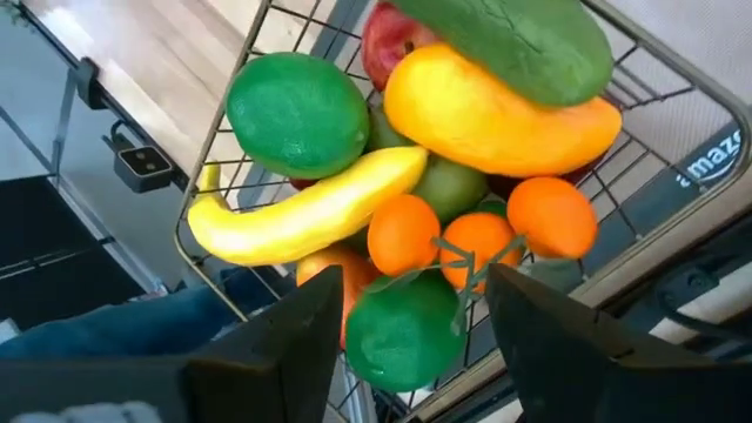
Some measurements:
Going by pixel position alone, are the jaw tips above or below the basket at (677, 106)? below
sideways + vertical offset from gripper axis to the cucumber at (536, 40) right 0.047 metres, up 0.067 metres
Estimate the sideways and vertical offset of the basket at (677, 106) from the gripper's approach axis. right 0.174 metres, up 0.037 metres
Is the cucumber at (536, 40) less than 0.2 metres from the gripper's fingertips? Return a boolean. true
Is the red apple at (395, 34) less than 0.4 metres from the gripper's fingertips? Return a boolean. true
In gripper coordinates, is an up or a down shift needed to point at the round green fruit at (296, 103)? up
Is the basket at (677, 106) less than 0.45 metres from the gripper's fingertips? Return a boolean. true
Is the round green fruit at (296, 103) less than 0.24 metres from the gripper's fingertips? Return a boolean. true
